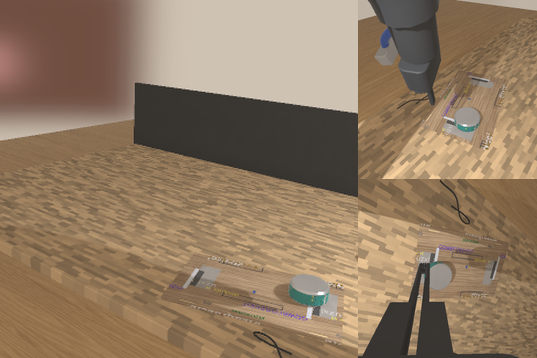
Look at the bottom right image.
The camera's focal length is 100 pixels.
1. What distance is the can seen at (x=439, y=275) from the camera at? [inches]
12.3 inches
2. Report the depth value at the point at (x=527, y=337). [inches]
30.4 inches
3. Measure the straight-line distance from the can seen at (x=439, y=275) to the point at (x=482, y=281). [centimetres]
21.5 centimetres
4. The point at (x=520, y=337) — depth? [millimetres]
733 millimetres
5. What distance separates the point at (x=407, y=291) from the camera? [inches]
12.5 inches
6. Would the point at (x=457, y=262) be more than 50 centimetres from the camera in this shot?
no
